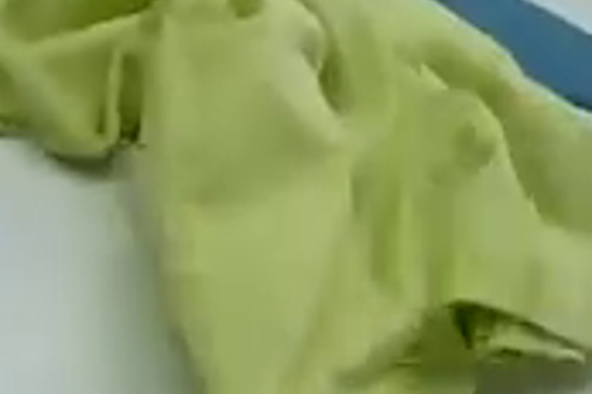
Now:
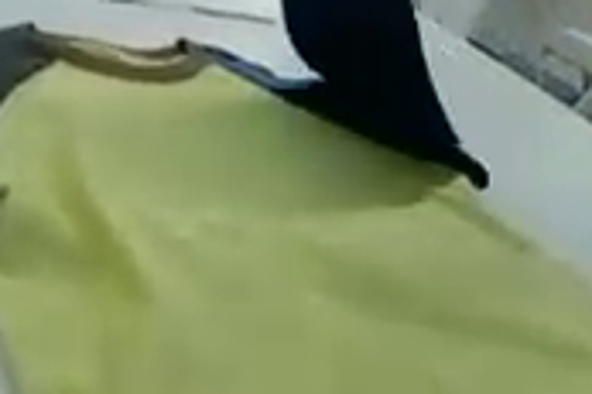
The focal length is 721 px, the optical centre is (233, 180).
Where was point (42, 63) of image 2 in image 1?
out of view
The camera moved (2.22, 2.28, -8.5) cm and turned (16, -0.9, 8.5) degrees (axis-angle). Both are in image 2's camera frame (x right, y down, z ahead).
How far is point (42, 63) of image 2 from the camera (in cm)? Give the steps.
In image 1: out of view, so can't triangulate
Estimated depth: about 41.4 cm
